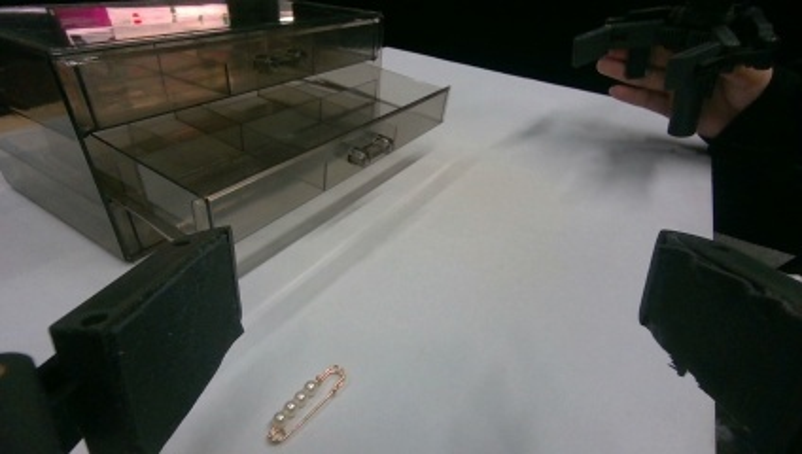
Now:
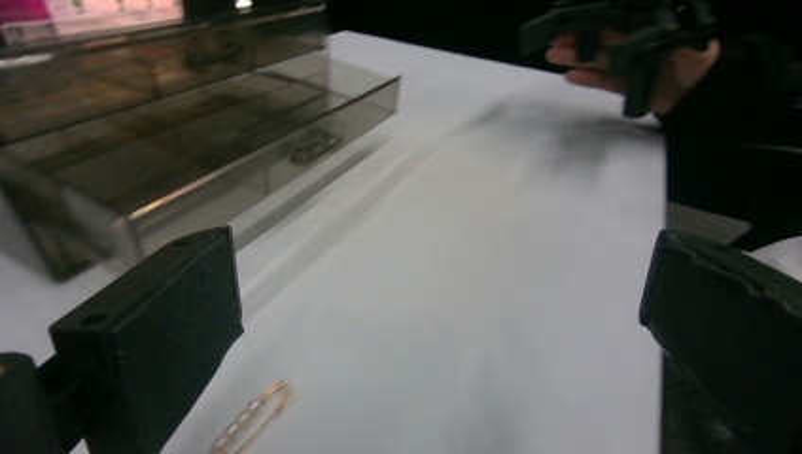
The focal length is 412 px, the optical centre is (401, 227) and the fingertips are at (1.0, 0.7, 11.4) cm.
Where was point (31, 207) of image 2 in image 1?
[113, 189]
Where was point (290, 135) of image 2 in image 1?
[347, 135]
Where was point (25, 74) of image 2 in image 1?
[108, 70]
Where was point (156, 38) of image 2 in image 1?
[221, 42]
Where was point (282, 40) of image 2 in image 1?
[338, 49]
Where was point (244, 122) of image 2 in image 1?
[300, 124]
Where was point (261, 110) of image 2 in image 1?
[316, 114]
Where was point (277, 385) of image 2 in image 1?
[331, 370]
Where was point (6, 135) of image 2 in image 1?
[98, 122]
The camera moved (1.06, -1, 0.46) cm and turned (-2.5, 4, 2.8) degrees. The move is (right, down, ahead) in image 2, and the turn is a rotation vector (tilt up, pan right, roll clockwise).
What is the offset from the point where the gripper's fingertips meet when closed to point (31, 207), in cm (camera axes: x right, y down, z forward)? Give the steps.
Same point in image 1: (113, 189)
Lens distortion: small
Without the rotation = (113, 189) rotated by (2.5, -4, -2.8) degrees = (64, 184)
Parallax in x = 64 − 31 = 33 px
Pixels from centre = 64 − 401 = -337 px
Depth = (focal length × move right − pixels from centre × move ahead) ÷ parallax = (412 × 1.06 − (-337) × 0.46) ÷ 33 = (436.72 − (-155.02)) ÷ 33 = 591.74 ÷ 33 = 17.9 cm
Right of the camera ≈ -16.3 cm
Down from the camera ≈ -0.9 cm
Offset = (right, down, depth) − fingertips = (-16.3, -0.9, 17.9) − (1.0, 0.7, 11.4) = (-17.3, -1.6, 6.5) cm
Between the fingers? no
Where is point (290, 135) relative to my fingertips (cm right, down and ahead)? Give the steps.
Same point in image 1: (347, 135)
Lens distortion: small
Without the rotation = (347, 135) rotated by (2.5, -4, -2.8) degrees = (312, 118)
Parallax in x = 312 − 290 = 22 px
Pixels from centre = 312 − 401 = -89 px
Depth = (focal length × move right − pixels from centre × move ahead) ÷ parallax = (412 × 1.06 − (-89) × 0.46) ÷ 22 = (436.72 − (-40.94)) ÷ 22 = 477.66 ÷ 22 = 21.7 cm
Right of the camera = (x − centre x) × depth ÷ focal length = (290 − 401) × 21.7 ÷ 412 = -5.8 cm
Down from the camera = (y − centre y) × depth ÷ focal length = (135 − 227) × 21.7 ÷ 412 = -4.8 cm
Offset = (right, down, depth) − fingertips = (-5.8, -4.8, 21.7) − (1.0, 0.7, 11.4) = (-6.8, -5.5, 10.3) cm
Between the fingers? no
